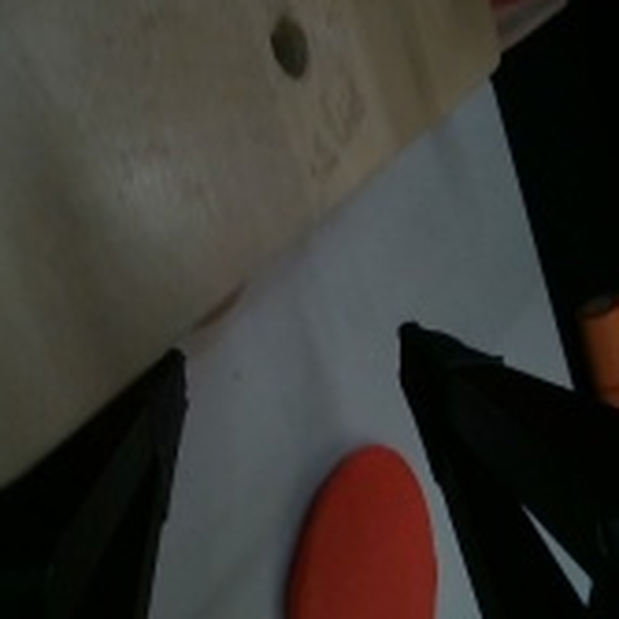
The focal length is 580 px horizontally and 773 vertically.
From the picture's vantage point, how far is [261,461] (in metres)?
0.201

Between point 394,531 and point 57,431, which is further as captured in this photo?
point 394,531

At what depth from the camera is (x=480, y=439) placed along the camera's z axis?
10.7 centimetres

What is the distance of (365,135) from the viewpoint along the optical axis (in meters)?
0.111

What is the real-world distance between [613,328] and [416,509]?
0.195m

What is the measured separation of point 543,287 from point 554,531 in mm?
276

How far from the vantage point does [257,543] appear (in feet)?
0.645

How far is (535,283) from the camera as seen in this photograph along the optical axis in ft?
1.105

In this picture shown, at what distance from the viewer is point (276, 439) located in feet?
0.676

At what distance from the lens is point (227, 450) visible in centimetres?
19.1

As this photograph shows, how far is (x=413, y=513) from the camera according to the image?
9.38 inches

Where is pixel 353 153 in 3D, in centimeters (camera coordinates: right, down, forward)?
(0.8, -2.2, 10.9)

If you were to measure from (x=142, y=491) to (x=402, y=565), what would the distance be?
14.0 centimetres

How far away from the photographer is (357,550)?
21.8 cm

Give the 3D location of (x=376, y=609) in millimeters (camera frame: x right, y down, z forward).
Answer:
(25, 83, 220)

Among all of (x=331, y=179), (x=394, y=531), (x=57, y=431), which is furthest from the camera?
(x=394, y=531)

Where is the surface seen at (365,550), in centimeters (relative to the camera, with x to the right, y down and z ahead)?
(2.0, 6.7, 22.0)

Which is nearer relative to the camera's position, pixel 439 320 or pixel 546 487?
pixel 546 487

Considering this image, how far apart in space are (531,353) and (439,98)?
0.736 feet

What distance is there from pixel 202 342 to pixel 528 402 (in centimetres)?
11.4

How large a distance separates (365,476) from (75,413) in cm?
16.5

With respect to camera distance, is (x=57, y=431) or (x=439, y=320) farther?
(x=439, y=320)

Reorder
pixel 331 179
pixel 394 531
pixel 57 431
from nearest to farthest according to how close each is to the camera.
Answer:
pixel 57 431, pixel 331 179, pixel 394 531
